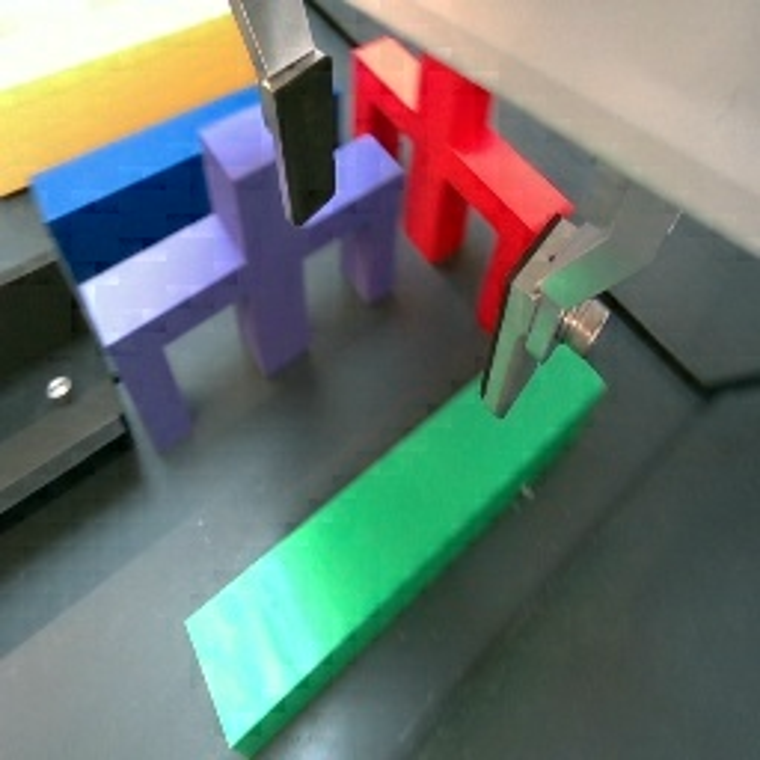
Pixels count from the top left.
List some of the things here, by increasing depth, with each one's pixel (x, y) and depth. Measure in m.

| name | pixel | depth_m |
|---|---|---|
| green rectangular block | [271, 639] | 0.167 |
| purple block | [244, 256] | 0.205 |
| red block | [458, 161] | 0.253 |
| blue block | [117, 200] | 0.274 |
| yellow block | [51, 117] | 0.306 |

